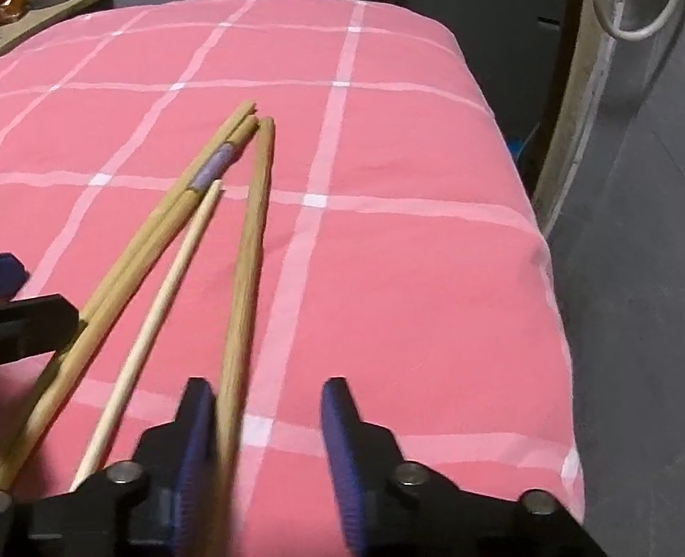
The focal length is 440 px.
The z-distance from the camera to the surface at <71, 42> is 31.8 centimeters.
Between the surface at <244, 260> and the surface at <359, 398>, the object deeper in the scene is the surface at <244, 260>.
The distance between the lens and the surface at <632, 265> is 72.8 centimeters.
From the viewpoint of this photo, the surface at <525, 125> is 115.9 centimeters away.
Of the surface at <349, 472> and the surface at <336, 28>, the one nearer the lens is the surface at <349, 472>.
